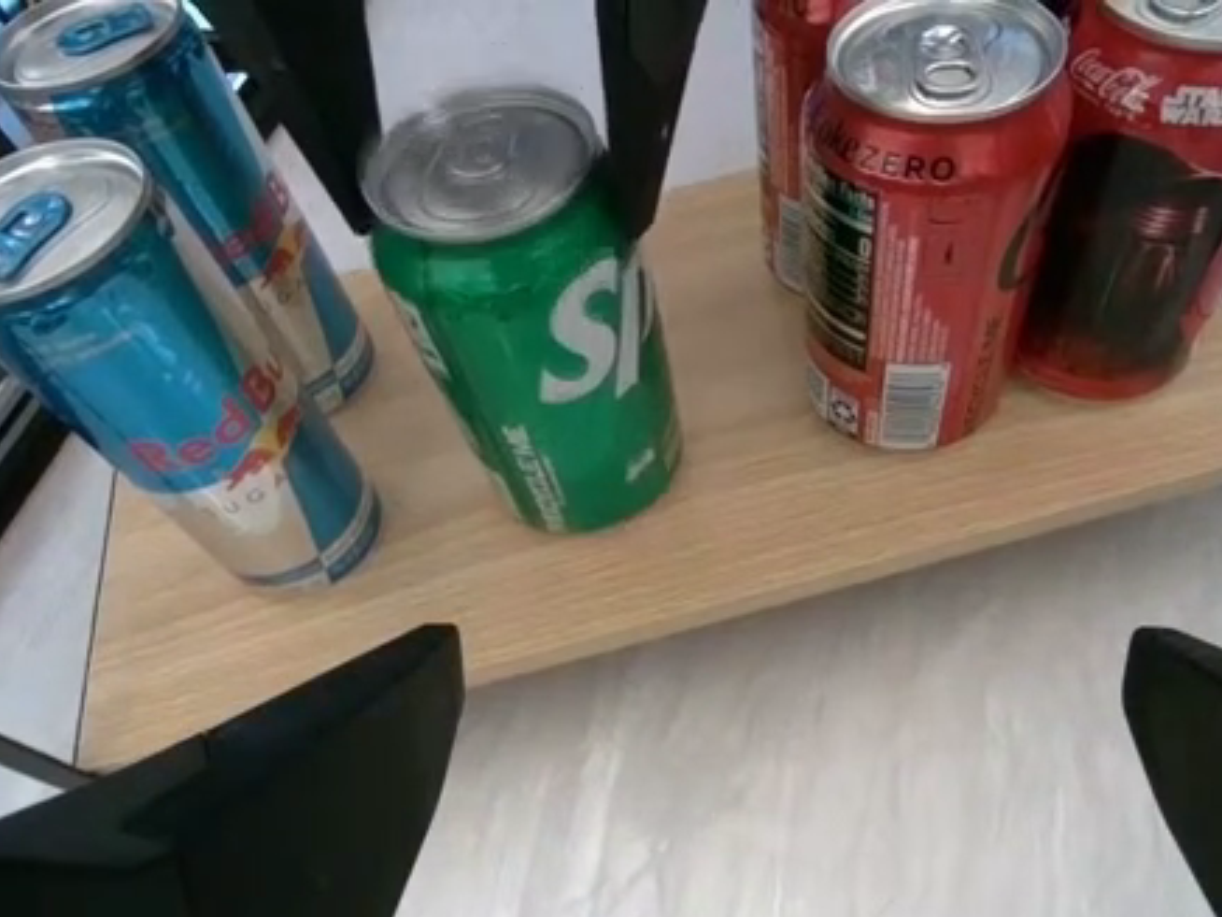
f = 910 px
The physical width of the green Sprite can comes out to 57 millimeters.
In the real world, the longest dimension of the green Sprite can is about 125 millimeters.
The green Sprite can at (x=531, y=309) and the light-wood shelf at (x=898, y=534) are 135 millimeters apart.
